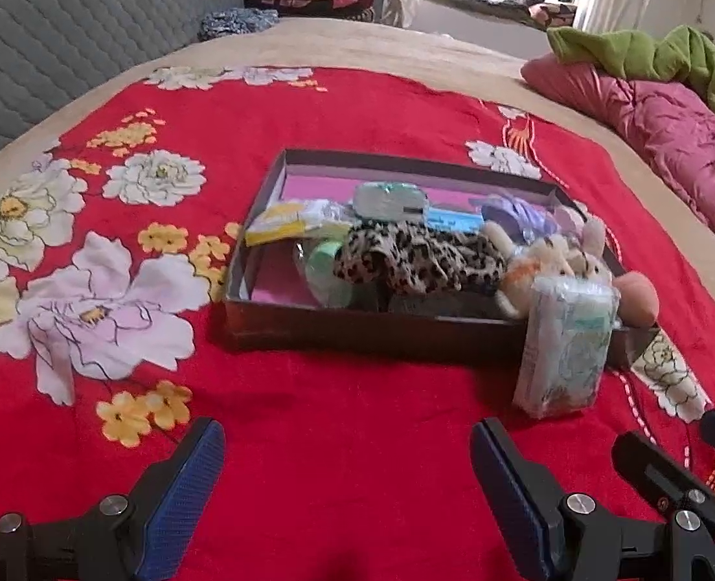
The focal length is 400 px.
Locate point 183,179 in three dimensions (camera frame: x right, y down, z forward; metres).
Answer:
(-0.167, -0.110, 0.351)

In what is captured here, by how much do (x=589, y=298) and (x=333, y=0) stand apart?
188.4 centimetres

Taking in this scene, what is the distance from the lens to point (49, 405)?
0.171 metres

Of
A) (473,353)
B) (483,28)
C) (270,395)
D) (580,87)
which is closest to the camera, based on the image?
(270,395)

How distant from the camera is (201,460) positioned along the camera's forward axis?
96 millimetres

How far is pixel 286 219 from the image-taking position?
0.820 feet

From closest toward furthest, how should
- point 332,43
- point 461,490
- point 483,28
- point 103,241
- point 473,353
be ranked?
point 461,490 → point 473,353 → point 103,241 → point 332,43 → point 483,28

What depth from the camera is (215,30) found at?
3.489 feet

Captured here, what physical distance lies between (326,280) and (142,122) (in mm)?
386

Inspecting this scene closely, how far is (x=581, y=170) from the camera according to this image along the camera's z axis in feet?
1.730

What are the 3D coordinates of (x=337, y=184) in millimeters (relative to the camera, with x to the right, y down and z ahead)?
(-19, -106, 389)

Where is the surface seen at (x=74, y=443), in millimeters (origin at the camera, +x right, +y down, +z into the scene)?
(-151, 78, 161)

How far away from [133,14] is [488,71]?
100.6 centimetres

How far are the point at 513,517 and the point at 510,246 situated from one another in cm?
19.1

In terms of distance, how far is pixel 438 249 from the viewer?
21.1cm

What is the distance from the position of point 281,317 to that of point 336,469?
8.7 cm

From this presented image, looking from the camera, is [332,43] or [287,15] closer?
[332,43]

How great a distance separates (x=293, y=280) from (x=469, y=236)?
12.0 cm

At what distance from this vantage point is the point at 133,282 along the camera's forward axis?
0.257 meters

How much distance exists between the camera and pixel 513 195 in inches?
16.20

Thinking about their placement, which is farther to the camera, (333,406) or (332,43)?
(332,43)

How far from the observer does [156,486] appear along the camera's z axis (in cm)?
7.6

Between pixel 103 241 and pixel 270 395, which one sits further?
pixel 103 241
